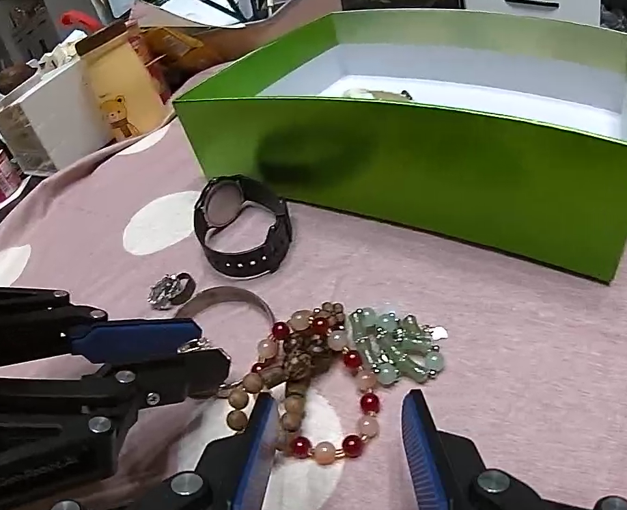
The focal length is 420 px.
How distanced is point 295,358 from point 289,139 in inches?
4.80

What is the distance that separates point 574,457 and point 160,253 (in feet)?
0.833

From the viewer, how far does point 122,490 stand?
0.149m

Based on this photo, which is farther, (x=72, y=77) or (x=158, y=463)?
(x=72, y=77)

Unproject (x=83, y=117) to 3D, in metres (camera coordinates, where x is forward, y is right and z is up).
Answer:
(0.438, -0.279, 0.172)

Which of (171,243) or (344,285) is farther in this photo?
(171,243)

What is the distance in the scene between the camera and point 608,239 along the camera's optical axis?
0.487 feet

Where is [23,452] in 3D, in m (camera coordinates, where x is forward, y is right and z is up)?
(0.082, -0.077, -0.049)

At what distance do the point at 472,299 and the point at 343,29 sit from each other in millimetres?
311

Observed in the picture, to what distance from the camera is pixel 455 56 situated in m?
0.326

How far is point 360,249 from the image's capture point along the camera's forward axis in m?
0.220

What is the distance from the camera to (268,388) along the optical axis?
159mm

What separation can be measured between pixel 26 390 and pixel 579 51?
0.388 meters

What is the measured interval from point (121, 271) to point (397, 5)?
1850 millimetres

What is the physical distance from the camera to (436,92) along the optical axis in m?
0.338

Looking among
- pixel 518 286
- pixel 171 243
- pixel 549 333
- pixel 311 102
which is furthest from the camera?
pixel 171 243

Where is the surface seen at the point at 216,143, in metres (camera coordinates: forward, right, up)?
(0.267, -0.064, 0.074)

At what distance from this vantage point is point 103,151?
1.362ft

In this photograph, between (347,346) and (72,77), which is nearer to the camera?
(347,346)

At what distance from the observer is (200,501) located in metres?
0.072

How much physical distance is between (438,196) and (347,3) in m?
3.482

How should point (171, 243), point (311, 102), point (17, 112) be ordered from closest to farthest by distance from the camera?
point (311, 102) → point (171, 243) → point (17, 112)

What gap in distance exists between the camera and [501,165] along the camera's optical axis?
161mm
